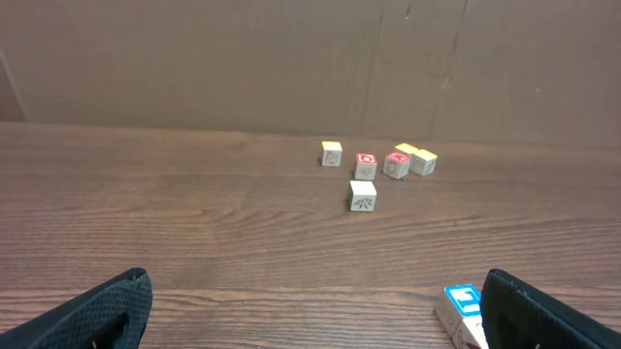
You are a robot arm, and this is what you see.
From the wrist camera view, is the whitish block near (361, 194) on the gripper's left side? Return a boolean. False
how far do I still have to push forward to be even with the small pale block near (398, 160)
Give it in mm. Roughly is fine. Approximately 378 millimeters
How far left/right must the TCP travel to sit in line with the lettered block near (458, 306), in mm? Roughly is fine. Right: 123 millimeters
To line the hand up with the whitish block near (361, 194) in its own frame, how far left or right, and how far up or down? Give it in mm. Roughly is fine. Right: 62 millimeters; down: 124 millimeters
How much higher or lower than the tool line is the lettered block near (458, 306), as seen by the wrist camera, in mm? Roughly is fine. Down: 141 millimeters
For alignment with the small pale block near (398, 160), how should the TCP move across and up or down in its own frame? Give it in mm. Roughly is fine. Right: 134 millimeters; down: 122 millimeters
